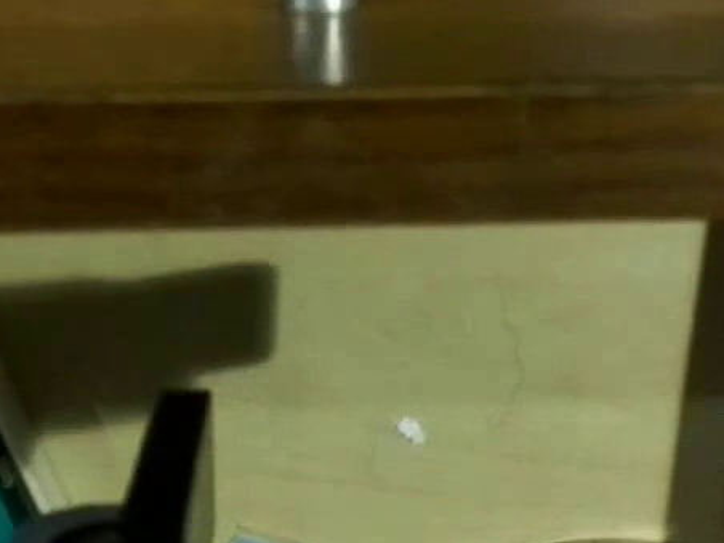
the spot at column 199, row 457 distance from viewpoint ... 5.4 in.
far object the spot at column 132, row 441 vs the spot at column 18, row 90 ... The spot at column 132, row 441.
range to the spot at column 559, row 535 ... 11.0 in.
the spot at column 239, row 164/the spot at column 402, row 489 farther from lens ... The spot at column 402, row 489.
distance camera to the spot at column 72, row 436 ... 10.3 in.
